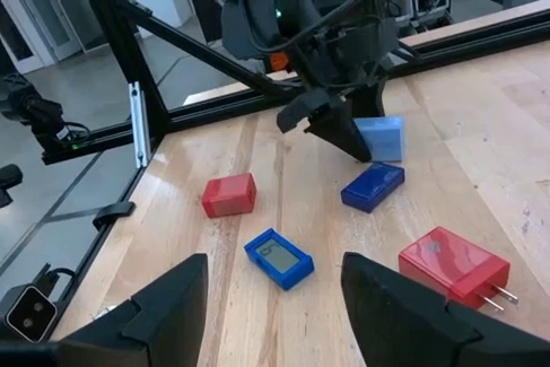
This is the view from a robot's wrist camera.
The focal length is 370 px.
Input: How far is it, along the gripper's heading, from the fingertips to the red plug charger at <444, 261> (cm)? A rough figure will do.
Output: 13cm
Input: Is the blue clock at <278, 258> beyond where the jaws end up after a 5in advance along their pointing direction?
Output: yes
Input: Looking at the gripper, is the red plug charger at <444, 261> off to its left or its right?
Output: right
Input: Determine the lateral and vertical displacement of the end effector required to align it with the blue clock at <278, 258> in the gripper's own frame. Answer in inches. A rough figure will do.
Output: right 1in, down 4in
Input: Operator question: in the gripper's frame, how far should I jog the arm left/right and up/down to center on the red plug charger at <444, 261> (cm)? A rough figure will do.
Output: right 13cm, down 7cm
